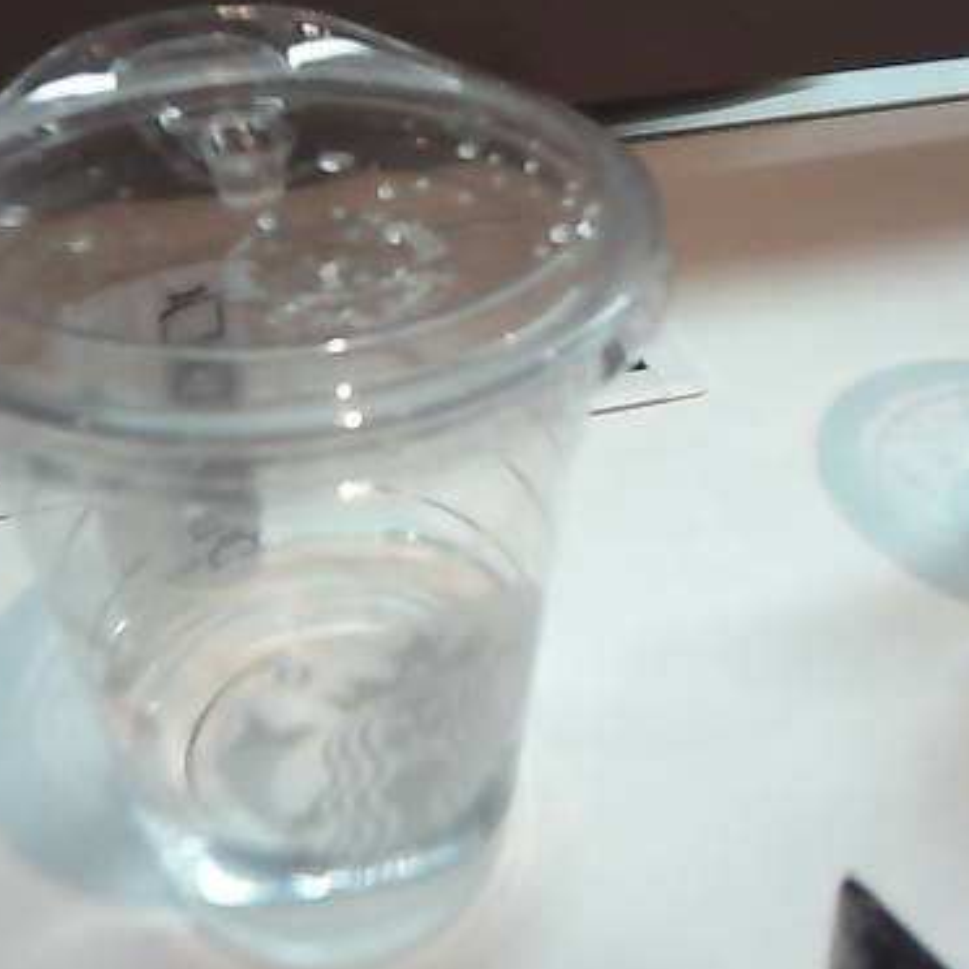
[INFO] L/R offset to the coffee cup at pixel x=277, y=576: 4.0 centimetres to the left
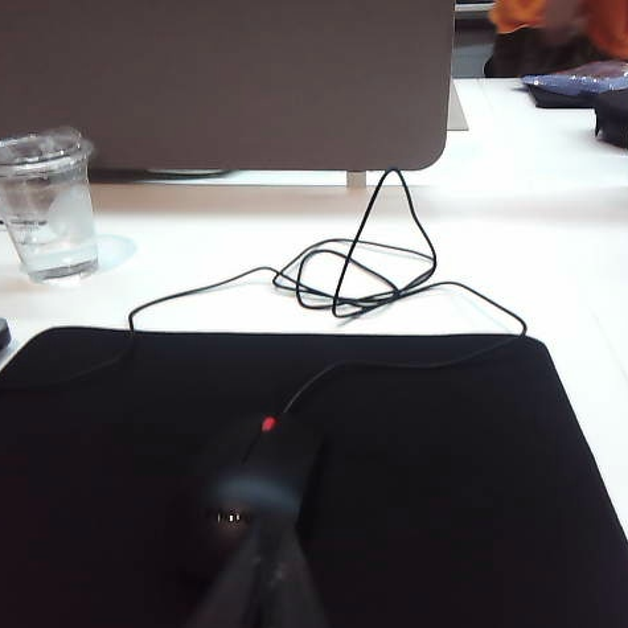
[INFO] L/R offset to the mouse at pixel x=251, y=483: 2.9 centimetres to the left
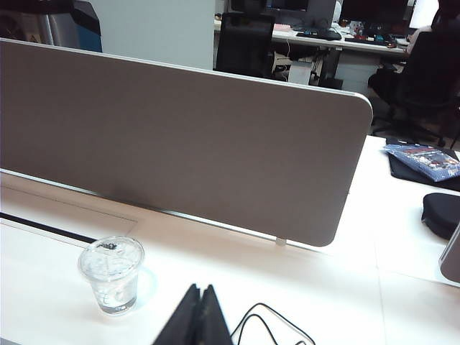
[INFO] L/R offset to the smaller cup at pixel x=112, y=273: 17.6 centimetres to the left
